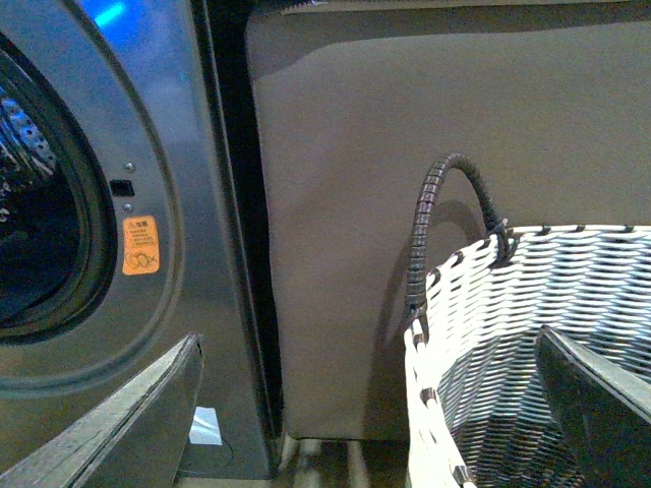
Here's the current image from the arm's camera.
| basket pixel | [529, 306] |
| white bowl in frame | No. |
